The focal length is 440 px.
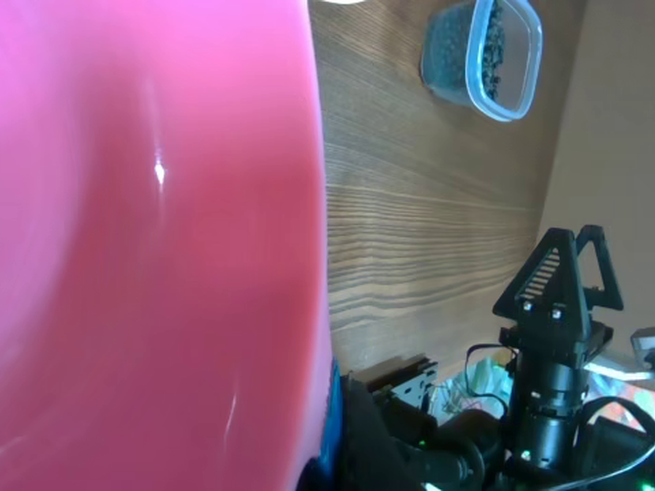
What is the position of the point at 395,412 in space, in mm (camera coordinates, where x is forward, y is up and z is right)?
(474, -180, 73)

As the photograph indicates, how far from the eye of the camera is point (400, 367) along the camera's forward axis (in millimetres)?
577

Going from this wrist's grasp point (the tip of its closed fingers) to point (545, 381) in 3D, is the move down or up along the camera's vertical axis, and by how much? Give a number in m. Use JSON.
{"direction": "down", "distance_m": 0.075}

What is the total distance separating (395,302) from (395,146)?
18.5 cm

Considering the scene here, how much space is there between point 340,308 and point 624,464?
265mm

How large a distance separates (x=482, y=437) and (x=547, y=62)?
2.074ft

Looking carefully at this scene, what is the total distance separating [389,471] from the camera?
5.9 centimetres

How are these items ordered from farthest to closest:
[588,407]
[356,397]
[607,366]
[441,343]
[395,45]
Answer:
1. [441,343]
2. [395,45]
3. [588,407]
4. [607,366]
5. [356,397]

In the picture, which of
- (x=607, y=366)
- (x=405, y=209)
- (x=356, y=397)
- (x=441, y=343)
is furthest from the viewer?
(x=441, y=343)

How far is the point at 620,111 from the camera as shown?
2.590 ft

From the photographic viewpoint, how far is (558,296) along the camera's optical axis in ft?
1.07

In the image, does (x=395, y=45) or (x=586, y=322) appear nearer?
(x=586, y=322)

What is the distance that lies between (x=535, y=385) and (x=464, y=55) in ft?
1.01

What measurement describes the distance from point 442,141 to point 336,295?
0.773ft

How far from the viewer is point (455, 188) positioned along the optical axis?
1.915 ft

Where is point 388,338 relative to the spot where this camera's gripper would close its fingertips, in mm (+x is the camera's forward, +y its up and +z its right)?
(445, -80, 75)

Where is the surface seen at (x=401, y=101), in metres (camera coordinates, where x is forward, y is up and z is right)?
(0.456, 0.148, 0.077)

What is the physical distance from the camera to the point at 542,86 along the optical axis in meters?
0.74

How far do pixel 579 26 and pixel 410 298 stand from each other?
64.9 cm

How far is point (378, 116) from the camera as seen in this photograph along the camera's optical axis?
0.43 meters

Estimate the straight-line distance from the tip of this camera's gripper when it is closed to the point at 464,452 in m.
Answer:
0.36

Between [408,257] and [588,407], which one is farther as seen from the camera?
[408,257]

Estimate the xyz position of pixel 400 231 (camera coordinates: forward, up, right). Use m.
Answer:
(0.506, 0.016, 0.083)

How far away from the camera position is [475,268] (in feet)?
2.26

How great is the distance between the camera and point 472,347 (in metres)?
0.75

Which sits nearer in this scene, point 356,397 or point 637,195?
point 356,397
